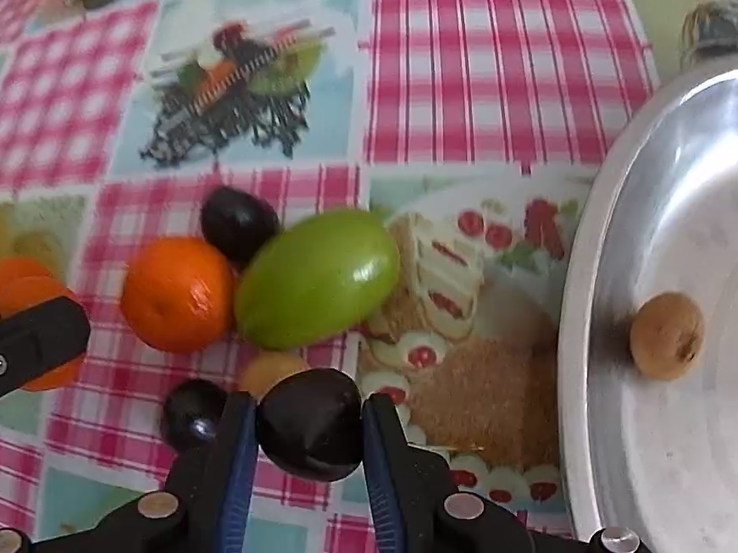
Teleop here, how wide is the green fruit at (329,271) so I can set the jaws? Looks like 35 millimeters.
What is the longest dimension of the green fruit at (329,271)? Somewhere around 55 millimeters.
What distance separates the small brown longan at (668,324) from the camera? Looks like 123 millimeters.
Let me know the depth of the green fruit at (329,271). Approximately 150 millimeters.
